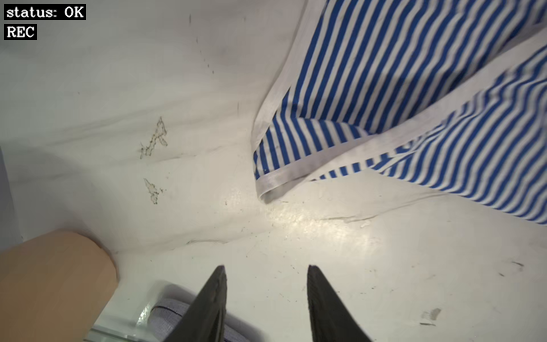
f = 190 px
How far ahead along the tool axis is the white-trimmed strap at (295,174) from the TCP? About 0.097 metres, forward only.
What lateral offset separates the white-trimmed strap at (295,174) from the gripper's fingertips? Probably 0.027 metres to the right.
